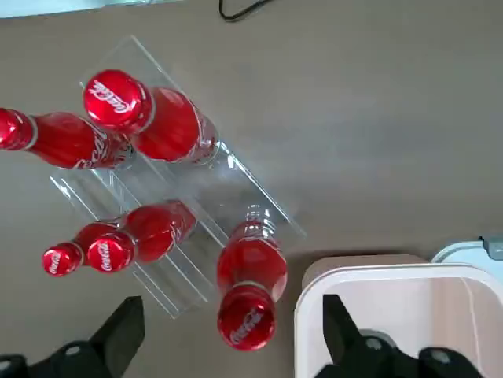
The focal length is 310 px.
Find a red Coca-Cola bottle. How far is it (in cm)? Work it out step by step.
Location: (149, 231)
Endpoints: (125, 216), (155, 260)
Size in pixels = √((155 − 125)² + (260 − 216)²) = 53 px
Physical size ≈ 4.7 cm
Depth = focal length × physical size / size in pixels = 310 × 4.7 / 53 = 27.5 cm
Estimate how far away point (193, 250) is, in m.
0.482
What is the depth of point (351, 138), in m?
0.460
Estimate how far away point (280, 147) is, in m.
0.466
